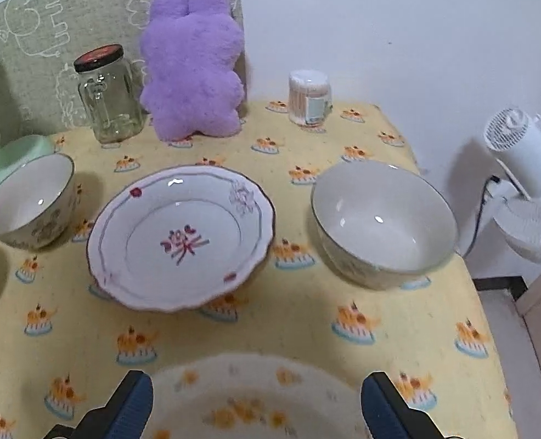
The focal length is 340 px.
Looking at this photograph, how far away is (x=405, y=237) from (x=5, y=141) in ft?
2.27

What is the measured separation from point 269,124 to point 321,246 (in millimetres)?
232

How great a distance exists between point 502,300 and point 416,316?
115.3 centimetres

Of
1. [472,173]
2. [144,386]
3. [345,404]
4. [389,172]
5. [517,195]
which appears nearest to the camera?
[144,386]

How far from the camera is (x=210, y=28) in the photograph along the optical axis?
38.1 cm

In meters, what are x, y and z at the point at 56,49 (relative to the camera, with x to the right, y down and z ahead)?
(-0.329, -0.295, 0.414)

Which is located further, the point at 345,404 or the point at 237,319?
the point at 237,319

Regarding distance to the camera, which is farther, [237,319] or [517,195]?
[517,195]

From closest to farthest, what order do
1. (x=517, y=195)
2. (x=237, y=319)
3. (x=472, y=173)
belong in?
(x=237, y=319)
(x=517, y=195)
(x=472, y=173)

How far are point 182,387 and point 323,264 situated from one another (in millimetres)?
172

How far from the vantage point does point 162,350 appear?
9.85 inches

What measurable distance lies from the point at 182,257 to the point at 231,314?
0.249 feet

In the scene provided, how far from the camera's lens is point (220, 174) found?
0.35 m

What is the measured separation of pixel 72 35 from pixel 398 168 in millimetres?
499

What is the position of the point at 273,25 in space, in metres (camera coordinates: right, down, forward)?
(0.008, -0.297, 0.452)

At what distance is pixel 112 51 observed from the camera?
384 mm

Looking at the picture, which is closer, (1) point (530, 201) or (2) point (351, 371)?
(2) point (351, 371)

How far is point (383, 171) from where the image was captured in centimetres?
30.5

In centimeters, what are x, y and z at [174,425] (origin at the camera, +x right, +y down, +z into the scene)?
(-6.2, 13.0, 18.1)

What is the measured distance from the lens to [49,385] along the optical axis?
221mm

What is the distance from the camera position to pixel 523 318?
3.366 ft

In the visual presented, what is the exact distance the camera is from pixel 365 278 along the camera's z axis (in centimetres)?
24.7

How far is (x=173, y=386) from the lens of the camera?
19.0cm
